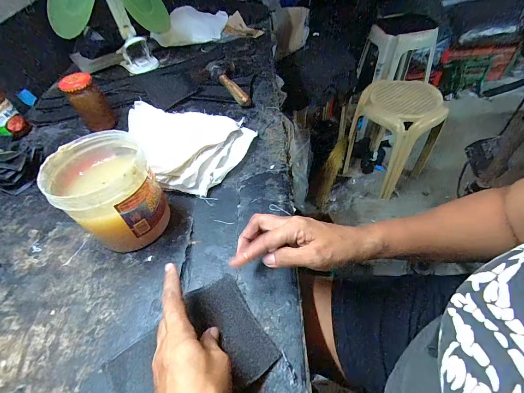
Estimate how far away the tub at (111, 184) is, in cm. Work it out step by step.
Edges: (75, 139), (134, 251)
Actual size ~ 17.6 cm
Size in pixels = sqrt((134 - 75)**2 + (251 - 139)**2) = 127 px
Focal length ~ 280 px
Distance from the camera = focal length * actual size / size in pixels = 280 * 17.6 / 127 = 38.8 cm
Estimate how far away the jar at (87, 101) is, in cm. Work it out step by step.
Edges: (69, 74), (110, 129)
Actual size ~ 14.0 cm
Size in pixels = sqrt((110 - 69)**2 + (129 - 74)**2) = 69 px
Distance from the camera = focal length * actual size / size in pixels = 280 * 14.0 / 69 = 56.8 cm
